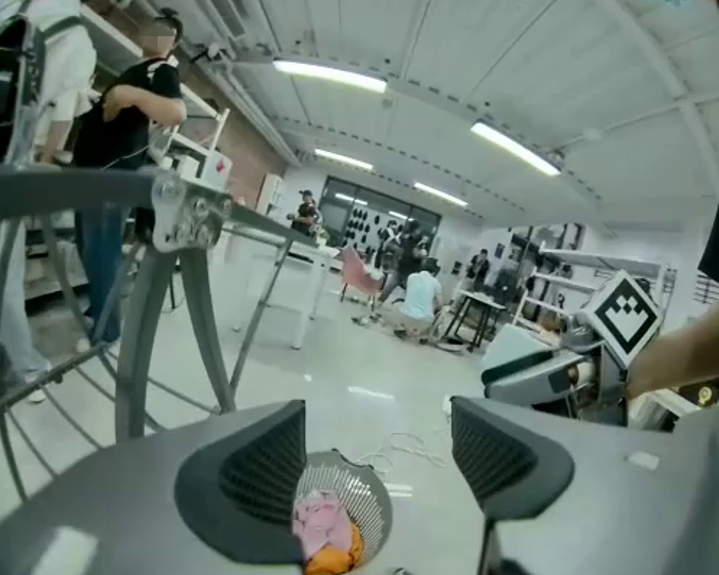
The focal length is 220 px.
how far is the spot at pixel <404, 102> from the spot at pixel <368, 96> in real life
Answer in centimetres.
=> They're about 52.5 centimetres apart.
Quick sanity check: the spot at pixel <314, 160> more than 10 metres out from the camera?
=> Nope
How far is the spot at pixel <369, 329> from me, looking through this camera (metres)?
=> Roughly 2.531 metres.
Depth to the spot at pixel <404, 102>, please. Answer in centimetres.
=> It's roughly 232.6 centimetres from the lens.
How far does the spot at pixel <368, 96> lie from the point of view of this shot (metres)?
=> 2.462 metres or so.
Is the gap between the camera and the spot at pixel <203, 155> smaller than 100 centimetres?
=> Nope
